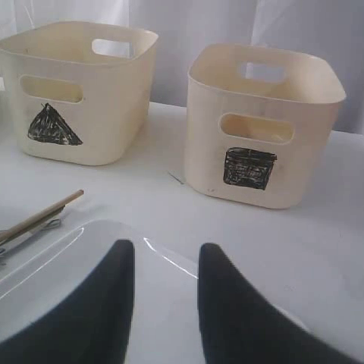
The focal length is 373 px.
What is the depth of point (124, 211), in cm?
41.2
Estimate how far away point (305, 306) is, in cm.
31.5
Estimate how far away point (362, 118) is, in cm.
64.9
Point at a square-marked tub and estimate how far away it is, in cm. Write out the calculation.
Pixel: (259, 99)
Endpoints: (186, 111), (327, 139)
Size in the image = √((327 − 186)² + (139 − 111)²) = 144 px
True size ≈ 14.6 cm
Distance = focal length × true size / size in the image = 373 × 14.6 / 144 = 37.8 cm
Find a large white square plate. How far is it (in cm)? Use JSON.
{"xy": [55, 265], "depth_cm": 33.4}
